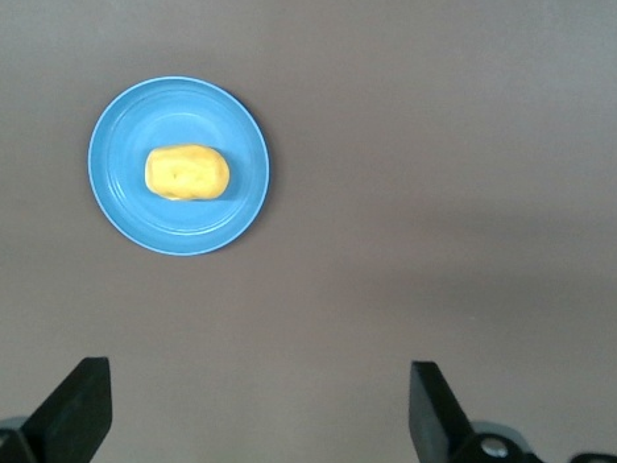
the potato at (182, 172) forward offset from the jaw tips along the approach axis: 36.7 centimetres
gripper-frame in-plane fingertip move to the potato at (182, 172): left by 10.5 centimetres and up by 3.3 centimetres
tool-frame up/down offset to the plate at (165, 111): up by 9.6 centimetres
